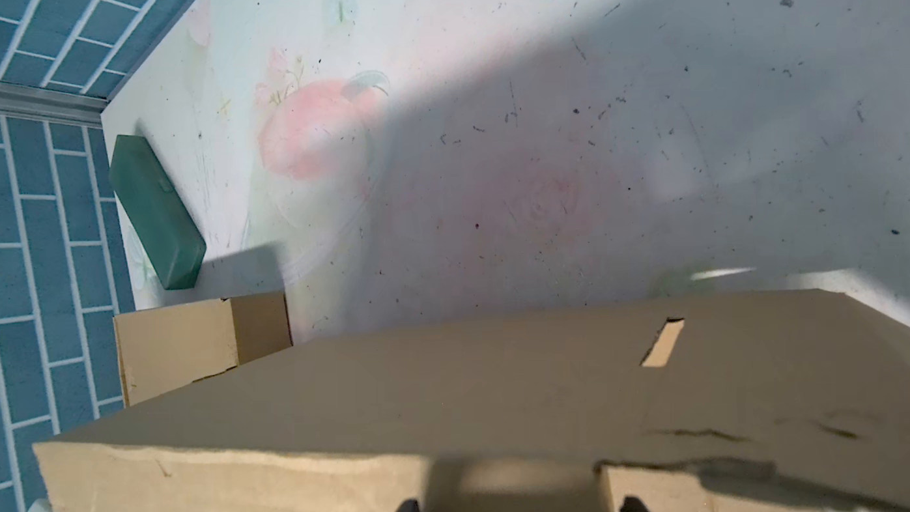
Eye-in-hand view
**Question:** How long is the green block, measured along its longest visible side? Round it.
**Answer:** 21 centimeters.

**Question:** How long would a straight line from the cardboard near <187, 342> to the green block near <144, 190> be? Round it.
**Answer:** 21 centimeters.

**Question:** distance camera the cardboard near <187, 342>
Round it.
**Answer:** 43 centimeters.

